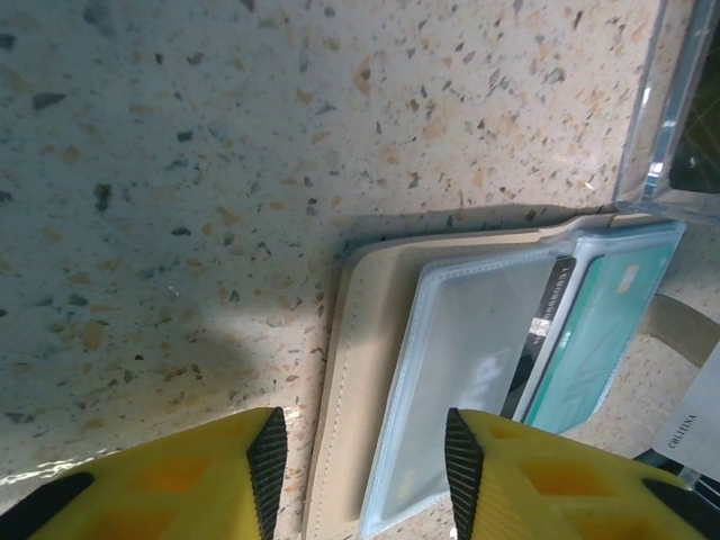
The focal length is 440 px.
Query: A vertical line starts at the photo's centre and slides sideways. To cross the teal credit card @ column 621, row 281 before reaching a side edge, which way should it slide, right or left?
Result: Right
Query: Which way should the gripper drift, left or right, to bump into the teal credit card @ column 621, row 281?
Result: Right
